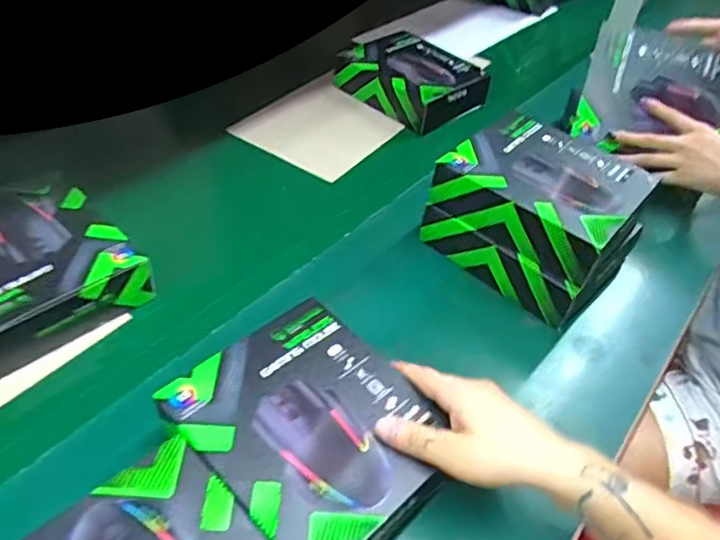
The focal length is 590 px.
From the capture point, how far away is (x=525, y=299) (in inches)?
23.48

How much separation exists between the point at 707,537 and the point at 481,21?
1.087 metres

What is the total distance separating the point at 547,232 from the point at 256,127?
0.426 metres

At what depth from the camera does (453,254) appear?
637 millimetres

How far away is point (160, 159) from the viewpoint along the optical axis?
702 mm

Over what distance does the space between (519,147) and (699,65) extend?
0.292m

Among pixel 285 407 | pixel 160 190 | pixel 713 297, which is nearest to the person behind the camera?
pixel 285 407

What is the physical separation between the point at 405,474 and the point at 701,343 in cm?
57.4

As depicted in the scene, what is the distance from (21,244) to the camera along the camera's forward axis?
532 mm

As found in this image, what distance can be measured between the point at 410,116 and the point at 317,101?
0.455ft

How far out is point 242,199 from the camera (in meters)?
0.702

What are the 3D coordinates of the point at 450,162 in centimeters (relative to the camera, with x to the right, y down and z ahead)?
(9.1, -10.8, 59.1)

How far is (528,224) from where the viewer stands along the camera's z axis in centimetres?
55.9

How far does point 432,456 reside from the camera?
1.322 feet

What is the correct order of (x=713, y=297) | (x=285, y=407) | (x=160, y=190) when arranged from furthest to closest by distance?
1. (x=713, y=297)
2. (x=160, y=190)
3. (x=285, y=407)

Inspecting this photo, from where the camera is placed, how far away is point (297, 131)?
795 mm

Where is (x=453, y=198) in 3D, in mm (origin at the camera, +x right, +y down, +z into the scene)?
(95, -73, 598)

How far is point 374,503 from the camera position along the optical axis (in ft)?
1.296

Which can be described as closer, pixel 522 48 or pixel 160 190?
pixel 160 190

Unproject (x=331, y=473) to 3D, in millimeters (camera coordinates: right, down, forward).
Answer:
(-20, 141, 407)

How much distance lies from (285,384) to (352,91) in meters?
0.554

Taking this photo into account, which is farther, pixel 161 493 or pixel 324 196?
pixel 324 196

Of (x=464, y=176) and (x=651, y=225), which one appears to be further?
(x=651, y=225)
